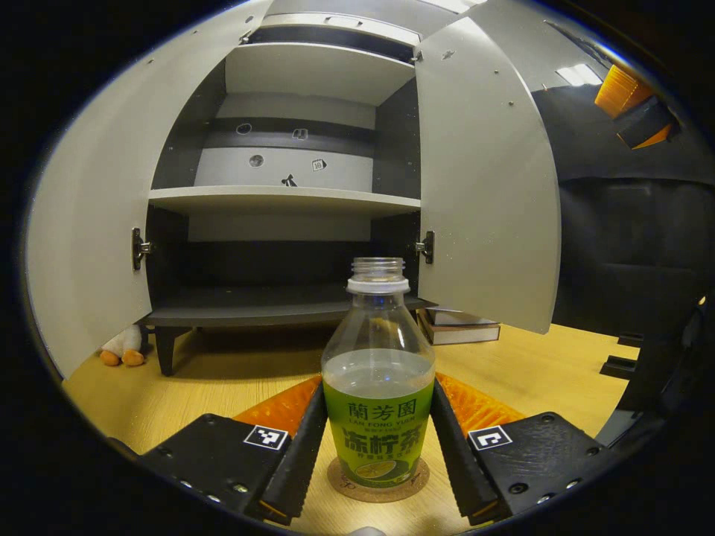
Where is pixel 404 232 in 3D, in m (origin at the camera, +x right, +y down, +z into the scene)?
(0.092, -0.080, 0.466)

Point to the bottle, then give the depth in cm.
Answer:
(377, 386), 9.0 cm

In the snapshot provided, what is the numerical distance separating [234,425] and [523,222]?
1.031ft

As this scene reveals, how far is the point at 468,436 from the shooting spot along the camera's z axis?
2.36 inches

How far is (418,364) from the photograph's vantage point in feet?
0.324

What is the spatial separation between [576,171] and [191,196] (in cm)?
135.0

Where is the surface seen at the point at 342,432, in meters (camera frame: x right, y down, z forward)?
(-0.011, 0.097, 0.098)

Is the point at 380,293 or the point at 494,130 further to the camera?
the point at 494,130

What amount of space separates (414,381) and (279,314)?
0.916ft

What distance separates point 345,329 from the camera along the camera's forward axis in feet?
0.365

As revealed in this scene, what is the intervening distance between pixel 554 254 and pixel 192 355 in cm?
62.1

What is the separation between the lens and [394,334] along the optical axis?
4.08 inches

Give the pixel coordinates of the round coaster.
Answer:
[344,484]

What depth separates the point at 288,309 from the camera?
363mm

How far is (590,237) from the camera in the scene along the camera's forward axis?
68.1cm

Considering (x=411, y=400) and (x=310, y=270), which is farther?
(x=310, y=270)

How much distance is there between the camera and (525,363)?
35.3cm

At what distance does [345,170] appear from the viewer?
62.3cm

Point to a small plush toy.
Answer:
(124,348)

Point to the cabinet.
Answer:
(284, 202)

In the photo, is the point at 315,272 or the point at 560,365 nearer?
the point at 560,365
